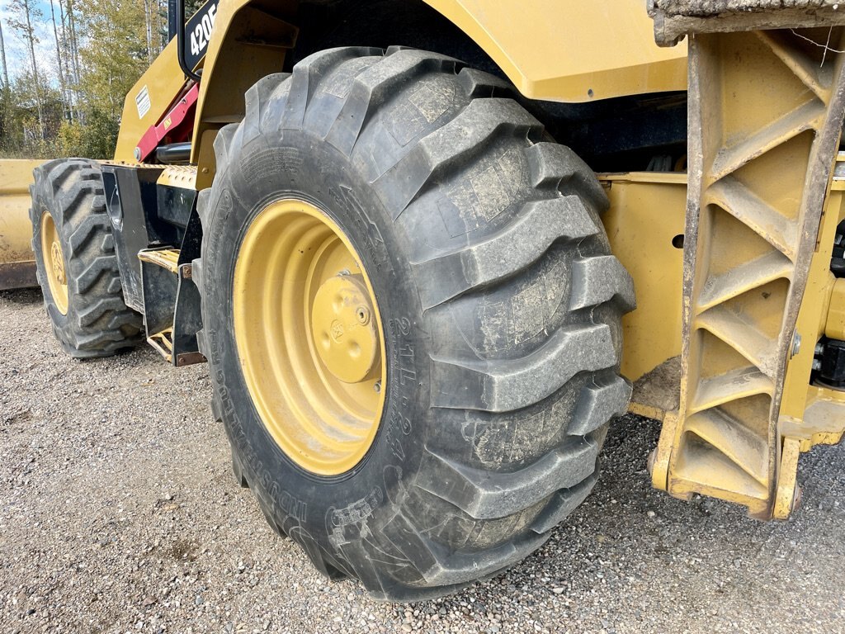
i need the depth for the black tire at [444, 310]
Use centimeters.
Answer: 209 cm
